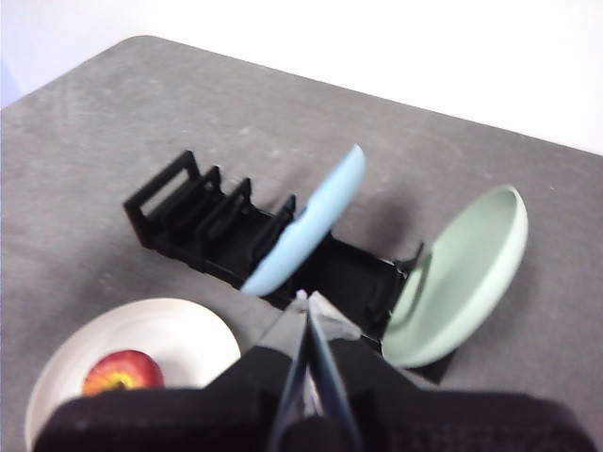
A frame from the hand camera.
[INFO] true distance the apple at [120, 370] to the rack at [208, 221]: 18.0 cm
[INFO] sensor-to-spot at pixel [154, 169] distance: 66.0 cm
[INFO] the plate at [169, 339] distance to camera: 45.8 cm
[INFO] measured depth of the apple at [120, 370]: 37.4 cm
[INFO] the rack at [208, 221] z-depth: 48.6 cm
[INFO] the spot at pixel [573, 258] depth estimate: 53.6 cm
